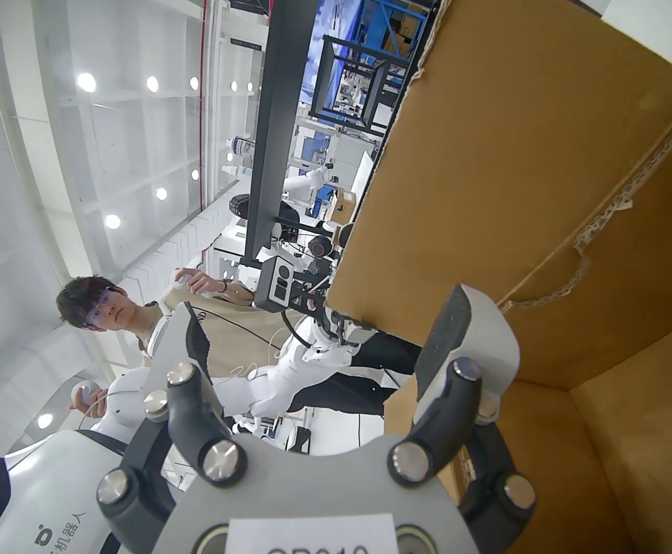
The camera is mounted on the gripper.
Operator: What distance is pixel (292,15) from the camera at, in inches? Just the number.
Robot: 18.9
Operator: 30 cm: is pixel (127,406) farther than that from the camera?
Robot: yes
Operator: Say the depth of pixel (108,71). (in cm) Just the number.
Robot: 321.5
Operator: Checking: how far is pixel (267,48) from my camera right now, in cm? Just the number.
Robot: 47.3
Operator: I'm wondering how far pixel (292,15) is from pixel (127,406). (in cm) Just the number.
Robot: 81.1
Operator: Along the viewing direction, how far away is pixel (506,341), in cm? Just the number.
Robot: 7.8
